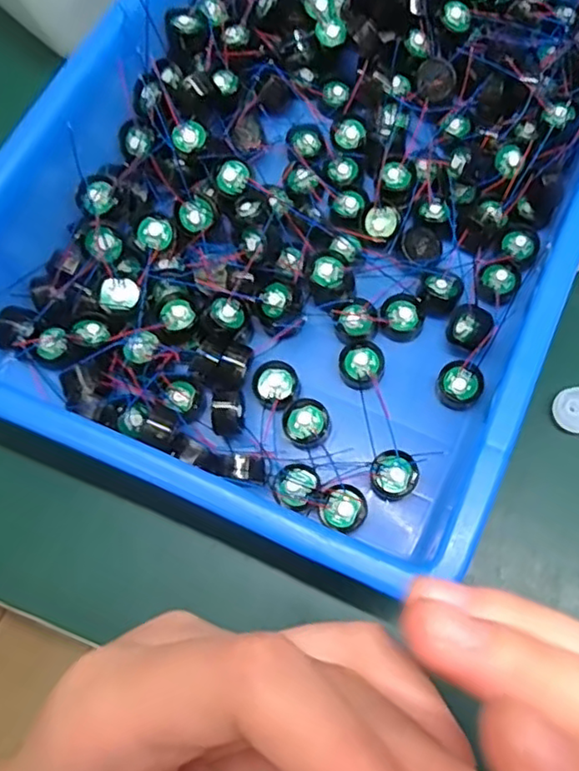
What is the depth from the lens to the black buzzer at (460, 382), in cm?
28.8
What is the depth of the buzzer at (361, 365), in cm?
29.0
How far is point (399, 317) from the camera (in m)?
0.290
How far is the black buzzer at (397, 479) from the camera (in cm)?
27.4
